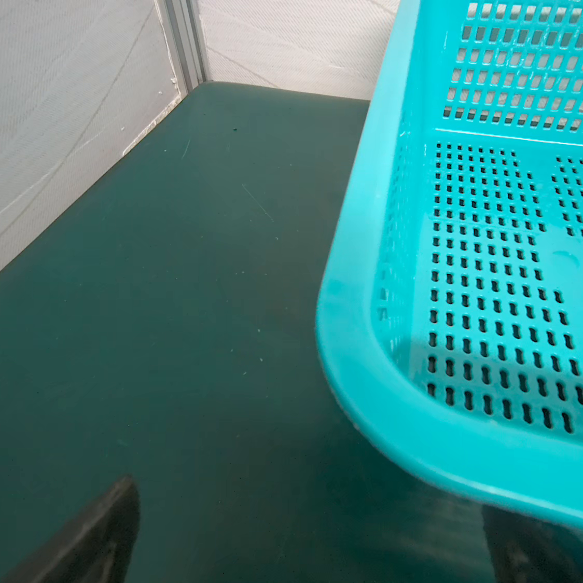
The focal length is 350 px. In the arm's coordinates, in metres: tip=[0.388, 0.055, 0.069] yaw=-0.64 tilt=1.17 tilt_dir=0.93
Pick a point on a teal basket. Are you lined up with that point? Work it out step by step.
Teal basket: at (566, 296)
Going straight down, the gripper lands at: (307, 540)
Error right in the image ≈ 0.156 m
Error up in the image ≈ 0.112 m
Image right, in the arm's axes = (cos(yaw), sin(yaw)) = (cos(-0.64), sin(-0.64)) = (0.802, -0.597)
Image up, in the arm's axes = (-sin(yaw), cos(yaw)) = (0.597, 0.802)
Move = error right * image right + error up * image up = 0.156 * (0.802, -0.597) + 0.112 * (0.597, 0.802) = (0.192, -0.003) m
Goal = tip + move = (0.388, 0.055) + (0.192, -0.003) = (0.580, 0.052) m
Length of the move = sqrt(0.192^2 + (-0.003)^2) = 0.192 m
Lined up (within 0.02 m)? 0.192 >= 0.02, so no
